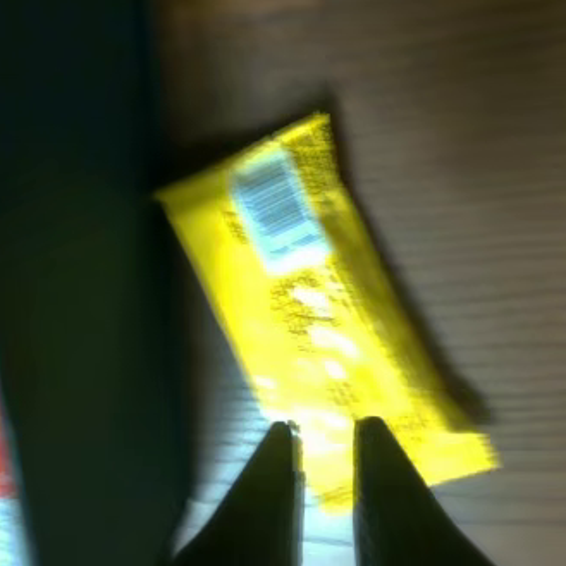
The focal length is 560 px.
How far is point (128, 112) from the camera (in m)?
0.150
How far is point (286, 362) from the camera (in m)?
0.160
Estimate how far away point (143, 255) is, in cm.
15.9
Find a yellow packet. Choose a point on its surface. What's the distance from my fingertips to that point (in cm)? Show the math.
Where the fingertips would meet: at (319, 460), depth ≈ 9.5 cm
Yellow packet: at (331, 351), depth ≈ 15.7 cm
Ahead = object depth − fingertip depth = 15.7 − 9.5 = 6.2 cm
Right of the fingertips ≈ 0.3 cm
Down from the fingertips ≈ -0.8 cm
Distance = √(ahead² + right² + down²) = √(6.2² + 0.3² + (-0.8)²) = 6.3 cm
